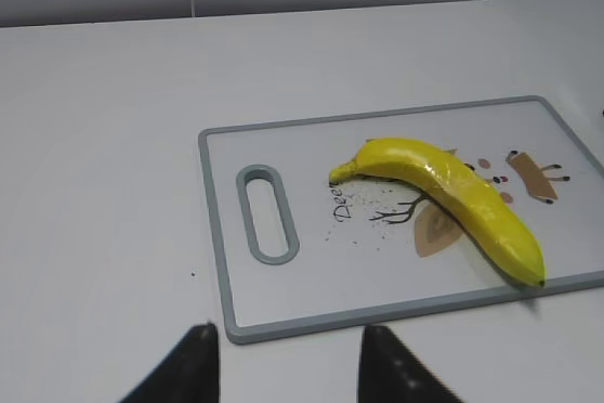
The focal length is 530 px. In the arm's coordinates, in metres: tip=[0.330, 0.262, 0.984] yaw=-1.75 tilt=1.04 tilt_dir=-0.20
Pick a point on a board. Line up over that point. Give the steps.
Board: pixel (255, 330)
Spot straight below the gripper: below the image
Error right in the image ≈ -0.009 m
Error up in the image ≈ 0.122 m
Image right, in the arm's axes = (cos(yaw), sin(yaw)) = (cos(-1.75), sin(-1.75)) = (-0.178, -0.984)
Image up, in the arm's axes = (-sin(yaw), cos(yaw)) = (0.984, -0.178)
Move = error right × image right + error up × image up = -0.009 × (-0.178, -0.984) + 0.122 × (0.984, -0.178) = (0.122, -0.013) m
Goal = tip + move = (0.330, 0.262) + (0.122, -0.013) = (0.452, 0.249) m
Length of the move = √(0.122² + (-0.013)²) = 0.123 m
Lined up already (within 0.02 m)? 0.123 ≥ 0.02, so no
